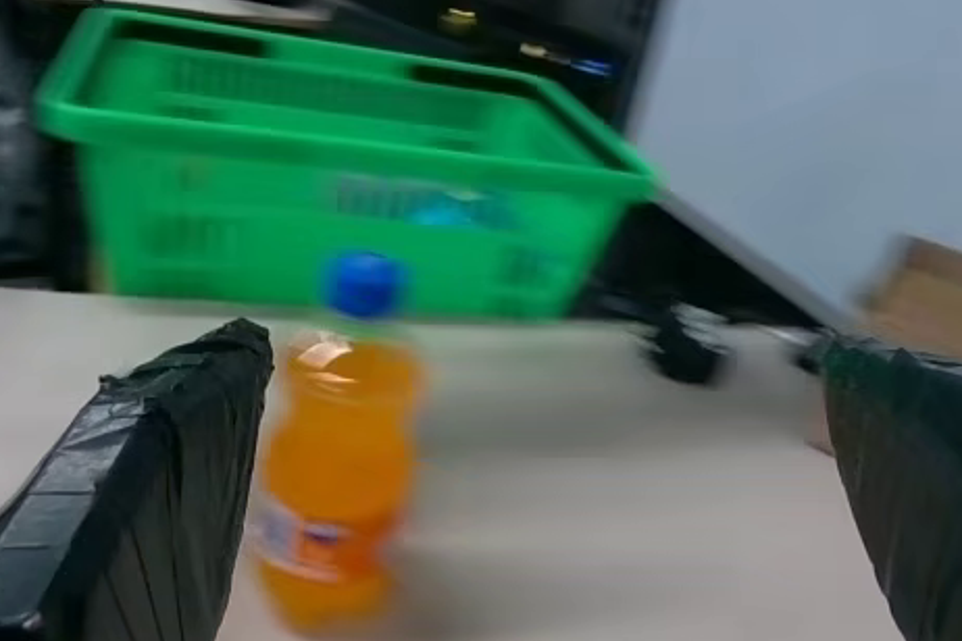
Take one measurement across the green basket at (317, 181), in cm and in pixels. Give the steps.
True size ≈ 34.5 cm
Edge pixels: (79, 144), (611, 228)
Size in the image = √((611 − 79)² + (228 − 144)²) = 539 px
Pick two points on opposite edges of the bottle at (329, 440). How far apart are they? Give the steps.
True size ≈ 5.0 cm
Edge pixels: (277, 431), (412, 456)
Size in the image = √((412 − 277)² + (456 − 431)²) = 137 px
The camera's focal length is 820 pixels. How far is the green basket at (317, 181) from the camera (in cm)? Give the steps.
Distance = focal length × true size / size in the image = 820 × 34.5 / 539 = 52.5 cm
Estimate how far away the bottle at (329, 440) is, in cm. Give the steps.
Distance = focal length × true size / size in the image = 820 × 5.0 / 137 = 29.9 cm
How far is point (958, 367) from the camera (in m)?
0.08
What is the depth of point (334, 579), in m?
0.30
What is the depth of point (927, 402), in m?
0.08
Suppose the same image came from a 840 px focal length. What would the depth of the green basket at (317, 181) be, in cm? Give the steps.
Distance = focal length × true size / size in the image = 840 × 34.5 / 539 = 53.8 cm
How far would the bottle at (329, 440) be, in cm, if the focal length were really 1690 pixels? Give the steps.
Distance = focal length × true size / size in the image = 1690 × 5.0 / 137 = 61.7 cm
